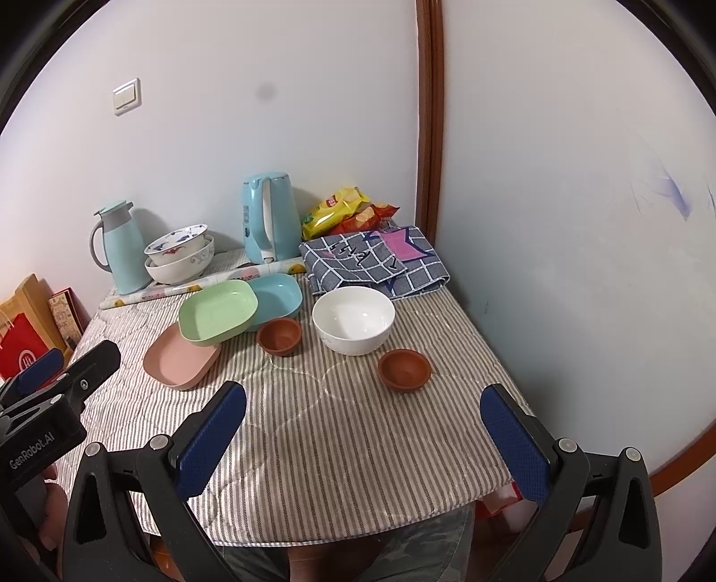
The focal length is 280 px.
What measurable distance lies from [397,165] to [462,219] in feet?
0.80

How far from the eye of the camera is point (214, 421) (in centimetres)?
7.9

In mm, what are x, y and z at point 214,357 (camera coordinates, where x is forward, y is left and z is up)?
(380, 232, -82)

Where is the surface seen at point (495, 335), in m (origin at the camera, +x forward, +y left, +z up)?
(0.583, -0.305, -0.069)

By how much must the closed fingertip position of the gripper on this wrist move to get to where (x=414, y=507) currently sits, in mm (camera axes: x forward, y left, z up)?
(111, -55, -185)

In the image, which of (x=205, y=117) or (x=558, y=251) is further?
(x=205, y=117)

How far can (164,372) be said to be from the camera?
368 millimetres

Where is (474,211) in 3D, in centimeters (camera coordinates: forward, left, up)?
(58.2, -26.0, 21.8)

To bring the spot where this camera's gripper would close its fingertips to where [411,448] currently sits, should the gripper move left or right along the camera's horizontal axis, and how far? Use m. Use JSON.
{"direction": "right", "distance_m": 0.057}

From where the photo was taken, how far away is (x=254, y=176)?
55.2 cm

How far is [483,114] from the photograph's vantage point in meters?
0.44

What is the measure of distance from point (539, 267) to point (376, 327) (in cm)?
31.0

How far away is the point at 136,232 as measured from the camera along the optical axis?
1.716ft

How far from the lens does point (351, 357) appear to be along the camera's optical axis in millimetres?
412

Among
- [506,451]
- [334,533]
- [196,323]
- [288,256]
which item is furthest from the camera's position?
[288,256]

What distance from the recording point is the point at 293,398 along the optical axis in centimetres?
35.2

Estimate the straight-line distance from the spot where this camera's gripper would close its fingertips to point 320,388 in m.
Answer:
0.26

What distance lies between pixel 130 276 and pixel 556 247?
3.068 feet

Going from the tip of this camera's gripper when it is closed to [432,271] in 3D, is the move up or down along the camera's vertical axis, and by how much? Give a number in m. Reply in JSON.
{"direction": "up", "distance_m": 0.101}

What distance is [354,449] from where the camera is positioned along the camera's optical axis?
11.75 inches

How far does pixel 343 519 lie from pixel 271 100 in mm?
813

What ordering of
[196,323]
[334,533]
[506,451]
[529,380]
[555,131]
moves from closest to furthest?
[506,451], [334,533], [555,131], [196,323], [529,380]

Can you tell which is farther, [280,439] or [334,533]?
[280,439]

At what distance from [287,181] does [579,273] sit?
597mm

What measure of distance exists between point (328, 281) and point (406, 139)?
489 mm

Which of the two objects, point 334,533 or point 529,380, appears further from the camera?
point 529,380

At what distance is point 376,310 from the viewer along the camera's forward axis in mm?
438
